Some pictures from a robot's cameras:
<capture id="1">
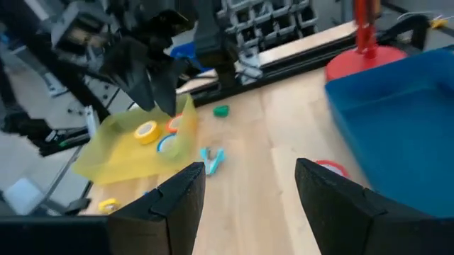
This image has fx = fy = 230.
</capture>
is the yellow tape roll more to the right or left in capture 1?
Left.
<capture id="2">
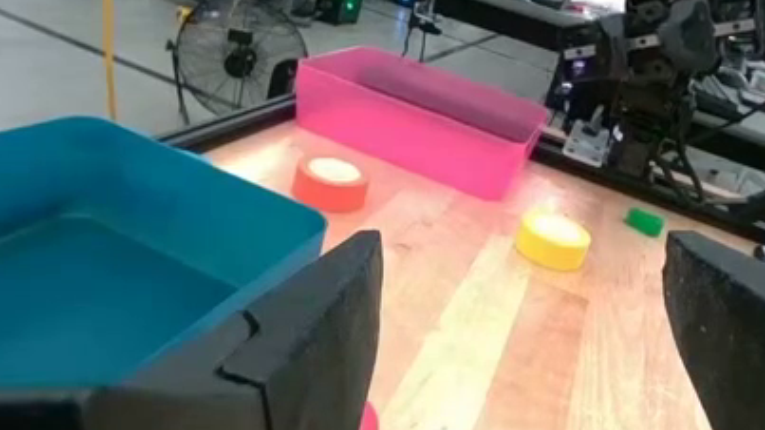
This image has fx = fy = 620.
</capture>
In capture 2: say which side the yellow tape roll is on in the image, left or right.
Right.
